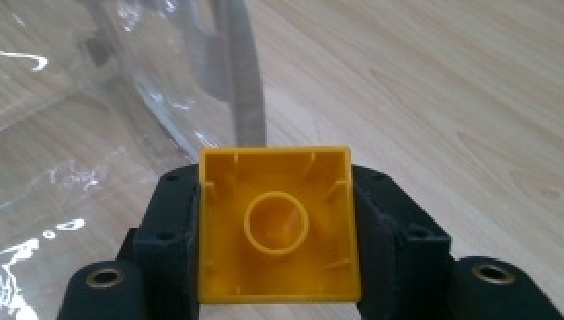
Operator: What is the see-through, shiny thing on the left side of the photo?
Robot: It looks like a clear plastic bag or container with a grey edge.
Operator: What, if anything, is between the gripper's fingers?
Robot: A yellow toy block
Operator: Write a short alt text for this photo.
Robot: Black gripper holding a yellow block above a wood-grain surface
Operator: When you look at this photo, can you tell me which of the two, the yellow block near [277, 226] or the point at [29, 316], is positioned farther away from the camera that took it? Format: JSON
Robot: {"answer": "point at [29, 316]"}
